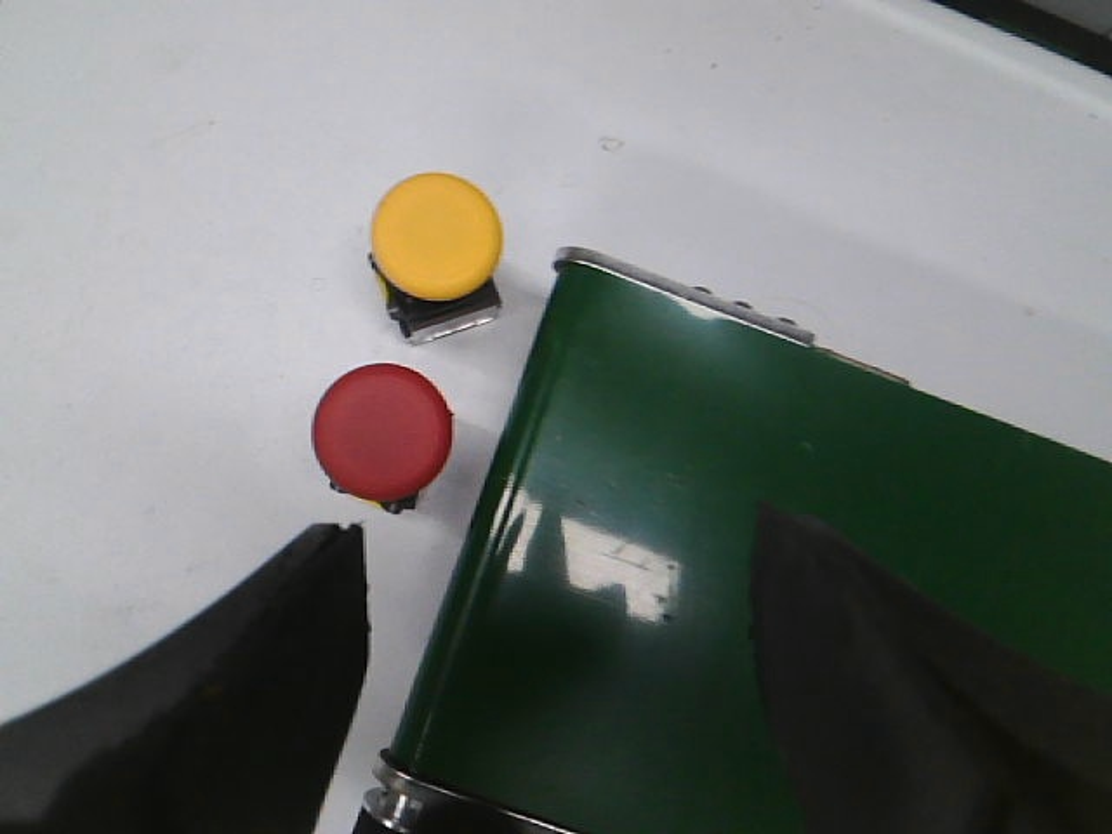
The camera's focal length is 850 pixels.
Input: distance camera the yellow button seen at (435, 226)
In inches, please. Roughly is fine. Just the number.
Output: 10
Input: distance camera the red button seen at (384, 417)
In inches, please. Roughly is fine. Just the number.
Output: 9
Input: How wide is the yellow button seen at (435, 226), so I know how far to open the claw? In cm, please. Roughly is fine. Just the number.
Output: 4
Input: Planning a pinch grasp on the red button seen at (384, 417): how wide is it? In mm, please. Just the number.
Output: 38
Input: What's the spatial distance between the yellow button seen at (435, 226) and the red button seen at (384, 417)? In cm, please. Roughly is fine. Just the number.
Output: 6
